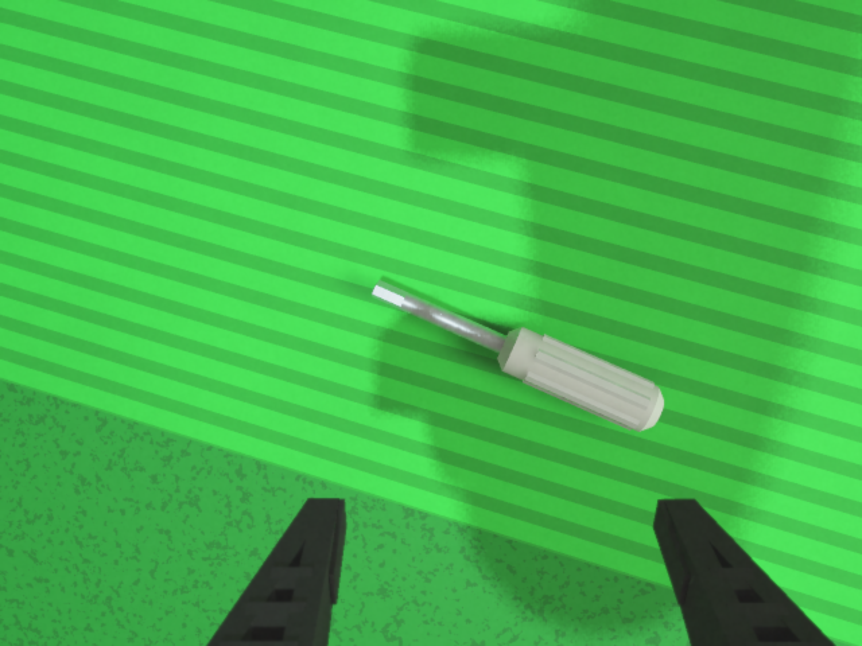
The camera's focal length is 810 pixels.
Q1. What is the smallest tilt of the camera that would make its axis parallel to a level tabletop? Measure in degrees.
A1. 77 deg

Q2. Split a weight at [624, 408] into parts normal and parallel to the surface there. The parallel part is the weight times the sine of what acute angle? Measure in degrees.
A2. 7 deg

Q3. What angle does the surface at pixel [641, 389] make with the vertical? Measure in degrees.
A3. 37 deg

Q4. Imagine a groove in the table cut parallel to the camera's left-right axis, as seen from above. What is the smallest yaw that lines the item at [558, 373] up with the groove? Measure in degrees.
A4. 23 deg

